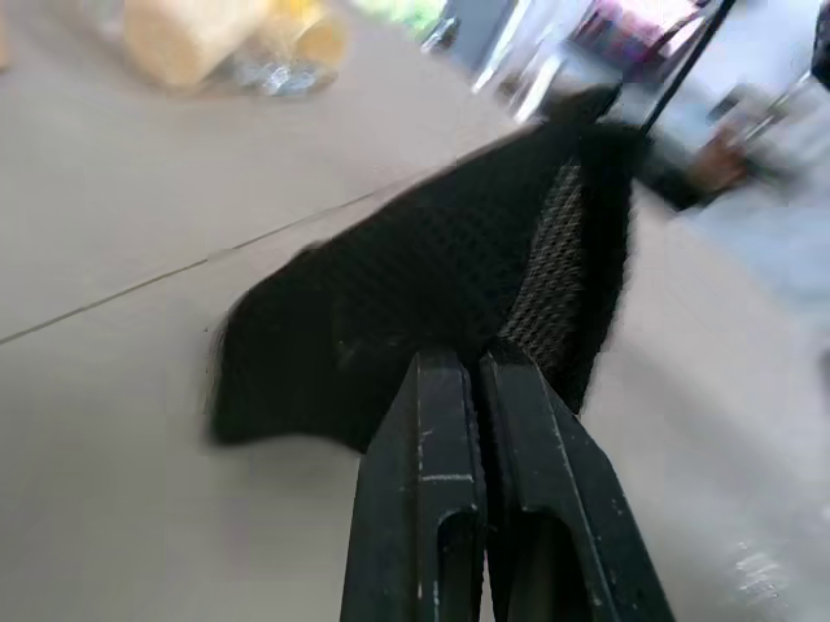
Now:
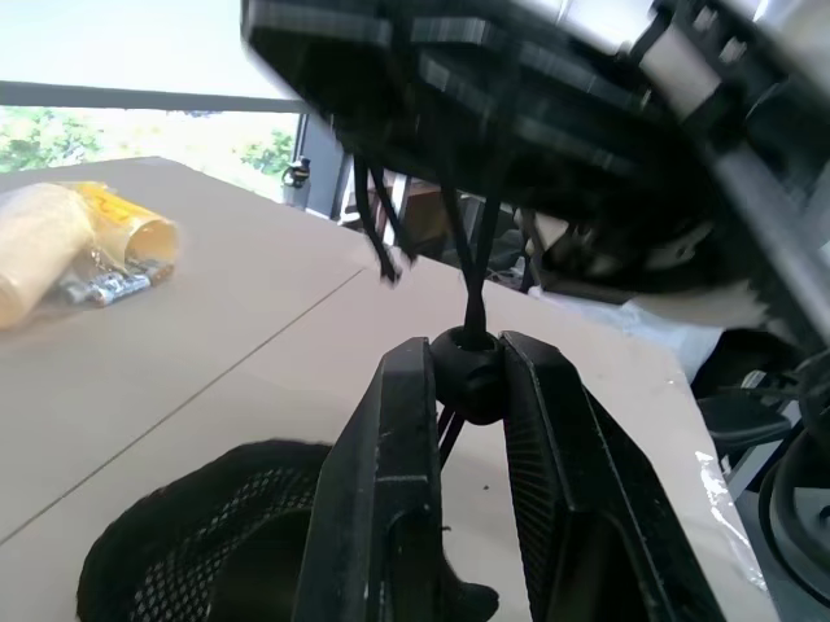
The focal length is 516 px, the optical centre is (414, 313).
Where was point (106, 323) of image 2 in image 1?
[266, 112]
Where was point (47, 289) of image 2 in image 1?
[224, 58]
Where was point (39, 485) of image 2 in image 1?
[204, 237]
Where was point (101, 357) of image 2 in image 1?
[262, 141]
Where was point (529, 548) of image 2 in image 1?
on the gripper
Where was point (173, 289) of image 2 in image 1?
[331, 100]
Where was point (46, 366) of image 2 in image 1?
[213, 133]
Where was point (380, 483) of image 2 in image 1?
on the gripper
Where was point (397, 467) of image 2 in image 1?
on the gripper
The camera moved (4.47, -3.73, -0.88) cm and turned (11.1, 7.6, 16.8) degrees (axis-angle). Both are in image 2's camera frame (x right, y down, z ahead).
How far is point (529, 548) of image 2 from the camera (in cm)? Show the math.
Match in image 1: it moves with the camera, so can't triangulate
Estimated depth ≈ 6.8 cm
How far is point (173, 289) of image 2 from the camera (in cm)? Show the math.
Match in image 1: (331, 100)
Lens distortion: small
With the camera's turn undone = (331, 100) rotated by (-11.1, -7.6, -16.8) degrees = (223, 244)
Disparity in x = 223 − 173 = 50 px
Pixels from centre = 223 − 414 = -191 px
Depth = (focal length × move right − pixels from centre × move ahead) / disparity = (516 × 4.47 − (-191) × (-0.88)) / 50 = (2306.52 − 168.08) / 50 = 2138.44 / 50 = 42.8 cm
